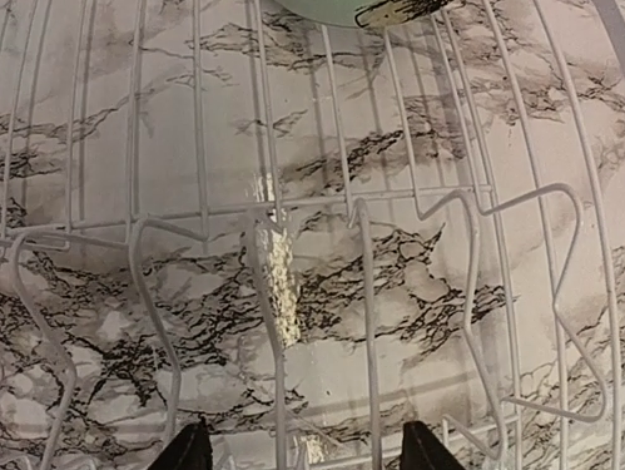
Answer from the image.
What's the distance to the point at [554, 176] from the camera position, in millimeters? 225mm.
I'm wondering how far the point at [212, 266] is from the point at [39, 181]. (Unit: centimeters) 9.9cm.
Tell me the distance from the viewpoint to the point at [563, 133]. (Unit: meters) 0.232m.
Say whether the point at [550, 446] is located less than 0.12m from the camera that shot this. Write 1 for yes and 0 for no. 0
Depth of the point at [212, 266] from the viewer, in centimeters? 18.7cm.
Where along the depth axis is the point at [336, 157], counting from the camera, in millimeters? 204mm.
